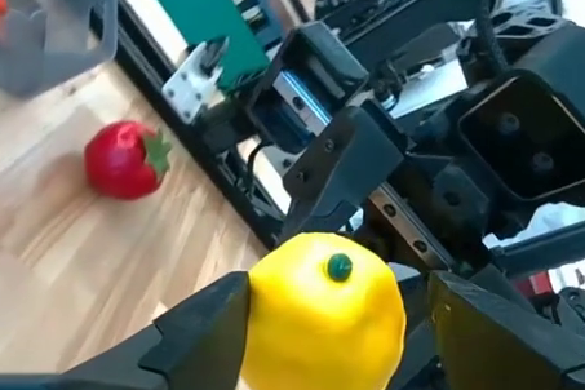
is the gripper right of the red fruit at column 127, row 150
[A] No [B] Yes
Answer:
[B]
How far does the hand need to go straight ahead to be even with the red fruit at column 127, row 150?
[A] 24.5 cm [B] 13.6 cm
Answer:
[A]
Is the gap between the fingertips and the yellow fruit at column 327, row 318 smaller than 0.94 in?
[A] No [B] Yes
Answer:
[B]
